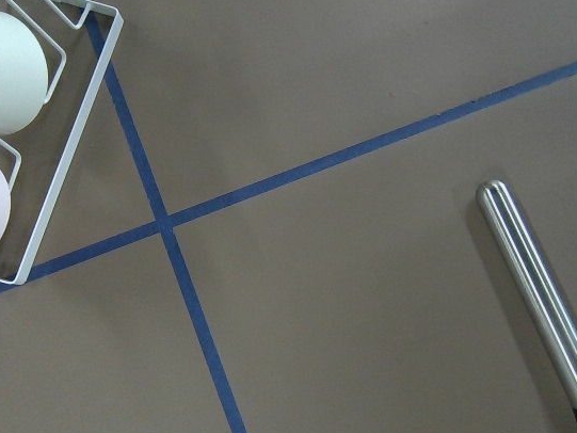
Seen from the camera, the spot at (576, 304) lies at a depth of 38 centimeters.
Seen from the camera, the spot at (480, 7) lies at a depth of 42 centimeters.
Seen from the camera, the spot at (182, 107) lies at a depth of 40 centimeters.
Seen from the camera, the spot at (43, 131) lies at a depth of 39 centimeters.
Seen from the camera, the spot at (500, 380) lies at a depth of 36 centimeters.
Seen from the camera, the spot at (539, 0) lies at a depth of 42 centimeters.
